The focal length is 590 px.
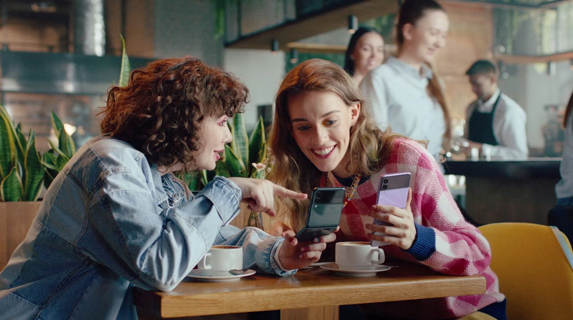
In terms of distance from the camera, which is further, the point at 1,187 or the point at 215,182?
the point at 1,187

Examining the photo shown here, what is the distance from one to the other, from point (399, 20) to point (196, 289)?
3903mm

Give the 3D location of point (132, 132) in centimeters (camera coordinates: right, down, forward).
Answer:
(-34, -6, 131)

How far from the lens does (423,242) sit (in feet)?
4.46

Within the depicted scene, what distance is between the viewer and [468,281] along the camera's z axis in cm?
135

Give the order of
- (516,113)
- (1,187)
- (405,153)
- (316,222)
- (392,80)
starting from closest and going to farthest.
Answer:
(316,222) < (405,153) < (1,187) < (392,80) < (516,113)

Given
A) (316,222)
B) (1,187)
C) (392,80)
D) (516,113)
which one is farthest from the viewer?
(516,113)

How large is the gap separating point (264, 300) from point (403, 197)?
413 millimetres

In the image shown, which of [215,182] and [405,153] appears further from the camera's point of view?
[405,153]

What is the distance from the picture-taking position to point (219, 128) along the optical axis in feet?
4.50

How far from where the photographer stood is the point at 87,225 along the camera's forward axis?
3.92 feet

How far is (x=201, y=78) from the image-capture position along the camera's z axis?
4.38ft

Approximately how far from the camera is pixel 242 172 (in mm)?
2275

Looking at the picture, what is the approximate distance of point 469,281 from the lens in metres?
1.36

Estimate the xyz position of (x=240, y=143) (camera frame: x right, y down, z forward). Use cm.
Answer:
(-18, -7, 236)

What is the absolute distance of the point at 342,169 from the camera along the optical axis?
5.76ft

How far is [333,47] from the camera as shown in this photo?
6.34m

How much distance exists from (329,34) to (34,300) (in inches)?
210

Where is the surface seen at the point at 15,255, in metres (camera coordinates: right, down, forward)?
(-0.60, 0.21, 1.30)

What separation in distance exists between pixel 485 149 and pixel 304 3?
2177mm

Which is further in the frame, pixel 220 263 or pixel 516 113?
pixel 516 113

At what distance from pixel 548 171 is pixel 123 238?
320 centimetres

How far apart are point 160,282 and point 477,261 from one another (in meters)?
0.77
